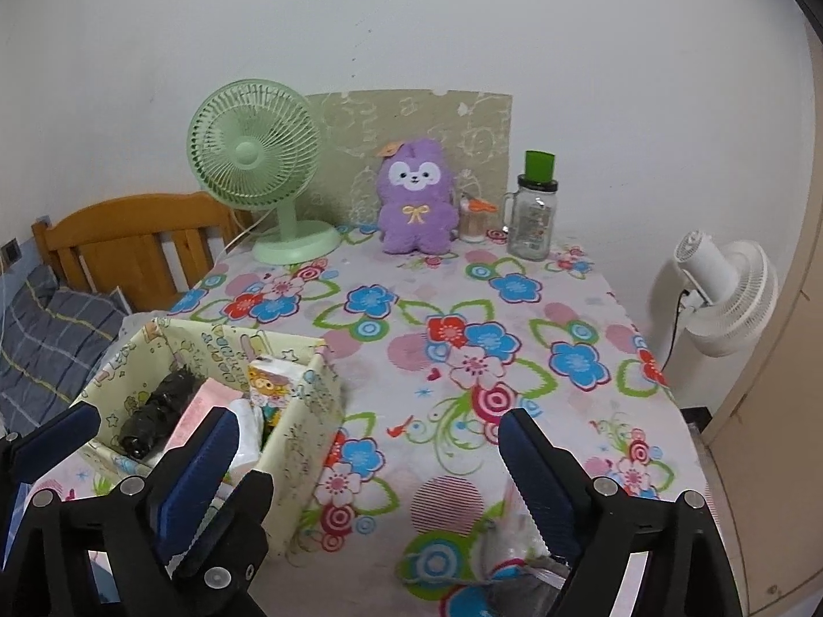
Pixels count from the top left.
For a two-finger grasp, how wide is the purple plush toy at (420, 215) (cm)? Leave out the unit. 12.2
